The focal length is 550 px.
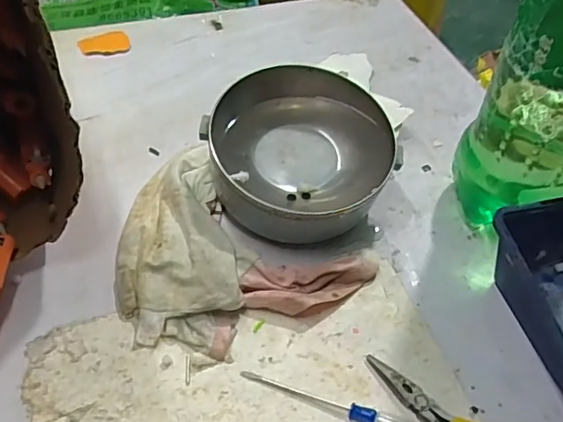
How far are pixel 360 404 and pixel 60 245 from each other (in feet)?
0.821

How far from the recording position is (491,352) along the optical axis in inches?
15.46

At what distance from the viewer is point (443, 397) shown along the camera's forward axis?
367mm

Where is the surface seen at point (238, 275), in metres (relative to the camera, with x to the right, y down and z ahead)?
(-0.031, 0.047, 0.397)

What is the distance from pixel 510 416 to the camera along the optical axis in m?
0.361

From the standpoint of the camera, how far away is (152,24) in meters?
0.627

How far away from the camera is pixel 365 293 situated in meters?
0.416

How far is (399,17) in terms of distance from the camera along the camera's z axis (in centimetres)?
66.2

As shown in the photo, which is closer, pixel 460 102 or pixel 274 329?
pixel 274 329

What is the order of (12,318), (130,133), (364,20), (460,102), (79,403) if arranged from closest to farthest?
(79,403) < (12,318) < (130,133) < (460,102) < (364,20)

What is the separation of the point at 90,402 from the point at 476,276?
296 mm

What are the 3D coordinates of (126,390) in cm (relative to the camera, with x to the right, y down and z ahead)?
(-9.9, 11.5, 35.2)

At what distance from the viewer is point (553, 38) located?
1.079ft

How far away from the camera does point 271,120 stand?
0.440m

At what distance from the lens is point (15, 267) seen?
15.86 inches

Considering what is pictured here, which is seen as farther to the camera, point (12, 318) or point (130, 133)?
point (130, 133)

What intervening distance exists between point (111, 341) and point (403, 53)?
0.439 m

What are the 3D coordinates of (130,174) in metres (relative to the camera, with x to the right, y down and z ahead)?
(-0.131, -0.032, 0.475)

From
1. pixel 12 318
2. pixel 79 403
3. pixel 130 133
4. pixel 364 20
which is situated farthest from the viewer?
pixel 364 20

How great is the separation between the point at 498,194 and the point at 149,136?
31.0 centimetres

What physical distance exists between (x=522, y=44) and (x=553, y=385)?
0.749 ft

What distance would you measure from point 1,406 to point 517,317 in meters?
0.354

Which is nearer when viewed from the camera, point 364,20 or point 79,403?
point 79,403
